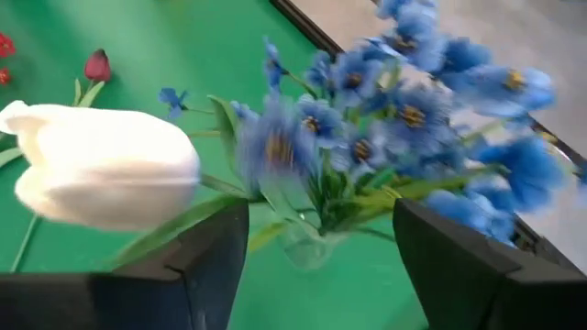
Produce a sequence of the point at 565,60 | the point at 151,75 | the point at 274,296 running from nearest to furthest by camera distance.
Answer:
the point at 274,296
the point at 151,75
the point at 565,60

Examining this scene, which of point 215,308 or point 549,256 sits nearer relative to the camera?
point 215,308

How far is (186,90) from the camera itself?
0.475m

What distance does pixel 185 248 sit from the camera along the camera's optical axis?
68 millimetres

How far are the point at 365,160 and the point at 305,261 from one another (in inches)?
9.44

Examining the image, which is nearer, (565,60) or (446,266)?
(446,266)

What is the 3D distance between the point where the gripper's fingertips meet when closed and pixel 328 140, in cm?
6.7

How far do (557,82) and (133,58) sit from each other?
2160mm

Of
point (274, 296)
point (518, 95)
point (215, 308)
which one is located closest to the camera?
point (215, 308)

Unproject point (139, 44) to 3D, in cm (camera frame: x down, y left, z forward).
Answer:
(-20.6, 26.3, 51.3)

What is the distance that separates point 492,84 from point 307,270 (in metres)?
0.293

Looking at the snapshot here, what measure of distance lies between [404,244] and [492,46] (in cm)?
218.7

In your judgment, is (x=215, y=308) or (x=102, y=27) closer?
(x=215, y=308)

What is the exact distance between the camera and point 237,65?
50.6 cm

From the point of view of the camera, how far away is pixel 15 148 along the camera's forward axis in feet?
1.322

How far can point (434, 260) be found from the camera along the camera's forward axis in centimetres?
8.3

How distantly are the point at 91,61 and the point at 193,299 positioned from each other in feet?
1.655

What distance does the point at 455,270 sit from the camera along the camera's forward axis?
74 millimetres

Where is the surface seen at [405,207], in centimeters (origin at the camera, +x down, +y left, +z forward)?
(1.5, -3.8, 10.0)

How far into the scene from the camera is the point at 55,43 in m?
0.503

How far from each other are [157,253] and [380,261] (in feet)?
1.171

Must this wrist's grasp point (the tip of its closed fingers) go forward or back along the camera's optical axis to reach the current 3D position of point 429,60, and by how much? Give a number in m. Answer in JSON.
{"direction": "forward", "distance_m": 0.037}

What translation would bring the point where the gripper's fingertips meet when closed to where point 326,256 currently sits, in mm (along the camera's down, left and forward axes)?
(99, -32, 267)

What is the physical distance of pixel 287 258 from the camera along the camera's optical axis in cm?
37.2

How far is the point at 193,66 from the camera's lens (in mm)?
498

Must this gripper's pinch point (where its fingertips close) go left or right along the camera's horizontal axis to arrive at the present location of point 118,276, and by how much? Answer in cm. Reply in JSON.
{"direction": "left", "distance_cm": 3.4}

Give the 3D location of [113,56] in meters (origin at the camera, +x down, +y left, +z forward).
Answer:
(-0.180, 0.301, 0.498)
